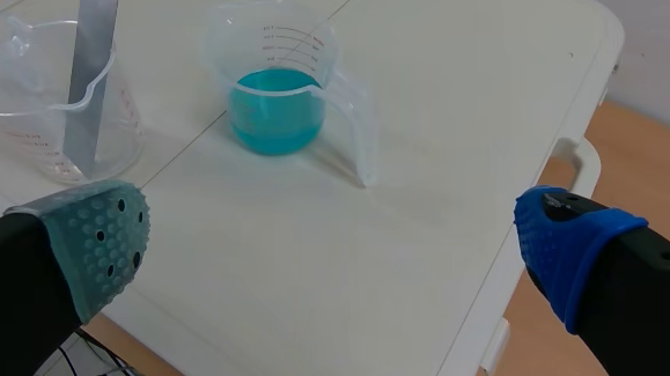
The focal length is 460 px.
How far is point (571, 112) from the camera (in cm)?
42.4
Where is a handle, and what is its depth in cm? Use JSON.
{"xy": [581, 155], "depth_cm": 40.8}
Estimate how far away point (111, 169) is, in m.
0.339
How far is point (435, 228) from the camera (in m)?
0.347
